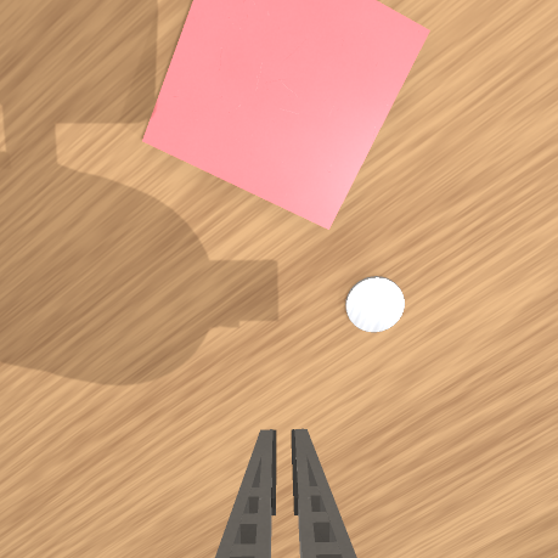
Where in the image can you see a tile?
(281, 77)

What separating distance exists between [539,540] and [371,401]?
0.114 metres

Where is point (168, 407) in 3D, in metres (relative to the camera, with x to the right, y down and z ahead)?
(-0.047, 0.055, 0.185)

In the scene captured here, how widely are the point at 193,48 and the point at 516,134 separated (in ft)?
0.379

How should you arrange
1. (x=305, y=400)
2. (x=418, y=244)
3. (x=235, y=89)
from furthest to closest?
(x=305, y=400), (x=418, y=244), (x=235, y=89)

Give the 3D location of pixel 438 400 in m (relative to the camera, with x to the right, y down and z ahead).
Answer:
(0.068, 0.052, 0.183)

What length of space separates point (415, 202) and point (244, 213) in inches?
2.51

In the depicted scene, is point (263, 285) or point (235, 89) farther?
point (263, 285)

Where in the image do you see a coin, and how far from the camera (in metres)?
[375,304], 0.168 metres

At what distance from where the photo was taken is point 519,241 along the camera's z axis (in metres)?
0.162

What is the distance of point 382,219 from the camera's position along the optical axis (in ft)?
0.524

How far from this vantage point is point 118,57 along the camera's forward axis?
0.145 metres

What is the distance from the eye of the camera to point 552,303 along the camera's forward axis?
0.169 m

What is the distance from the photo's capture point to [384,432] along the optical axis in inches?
7.39

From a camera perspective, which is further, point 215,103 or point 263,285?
point 263,285

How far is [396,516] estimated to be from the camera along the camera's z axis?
20.1 centimetres

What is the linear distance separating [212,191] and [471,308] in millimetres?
112

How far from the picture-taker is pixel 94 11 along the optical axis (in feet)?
0.462

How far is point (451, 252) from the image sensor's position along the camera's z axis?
16.3cm
